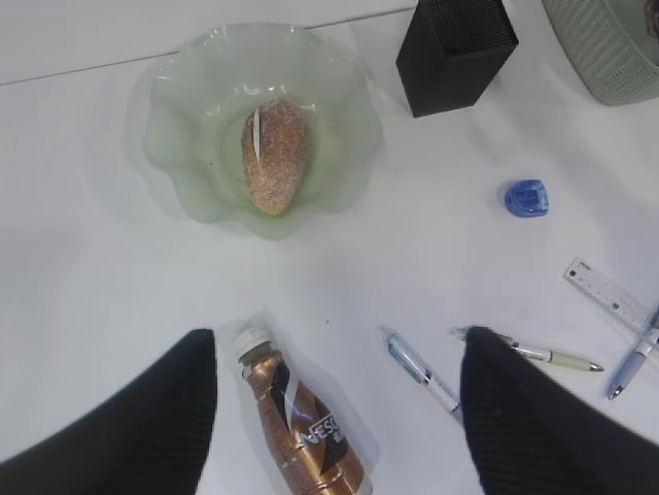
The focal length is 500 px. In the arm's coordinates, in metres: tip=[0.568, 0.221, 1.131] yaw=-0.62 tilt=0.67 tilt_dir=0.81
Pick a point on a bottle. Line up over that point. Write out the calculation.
Bottle: pixel (316, 461)
Where the gripper would land: (292, 377)
Offset right in the image ≈ 0.020 m
Offset up in the image ≈ -0.061 m
Image right, in the arm's axes = (cos(yaw), sin(yaw)) = (cos(-0.62), sin(-0.62)) = (0.814, -0.581)
Image up, in the arm's axes = (-sin(yaw), cos(yaw)) = (0.581, 0.814)
Move = offset right × image right + offset up × image up = 0.020 × (0.814, -0.581) + (-0.061) × (0.581, 0.814) = (-0.019, -0.061) m
New position = tip + move = (0.568, 0.221) + (-0.019, -0.061) = (0.549, 0.160) m
Distance to move = √((-0.019)² + (-0.061)²) = 0.064 m
Lined up before the move (within 0.02 m)? 0.064 ≥ 0.02, so no
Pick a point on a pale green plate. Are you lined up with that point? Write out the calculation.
Pale green plate: pixel (241, 66)
Where the gripper would land: (292, 377)
Offset right in the image ≈ -0.061 m
Offset up in the image ≈ 0.301 m
Image right, in the arm's axes = (cos(yaw), sin(yaw)) = (cos(-0.62), sin(-0.62)) = (0.814, -0.581)
Image up, in the arm's axes = (-sin(yaw), cos(yaw)) = (0.581, 0.814)
Move = offset right × image right + offset up × image up = -0.061 × (0.814, -0.581) + 0.301 × (0.581, 0.814) = (0.125, 0.280) m
New position = tip + move = (0.568, 0.221) + (0.125, 0.280) = (0.693, 0.501) m
Distance to move = √(0.125² + 0.280²) = 0.307 m
Lined up (within 0.02 m)? 0.307 ≥ 0.02, so no
